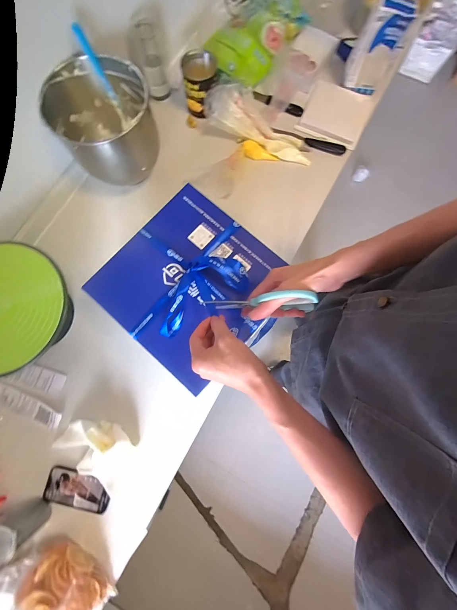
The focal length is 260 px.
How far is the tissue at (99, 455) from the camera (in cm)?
57.2
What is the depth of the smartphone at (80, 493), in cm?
58.0
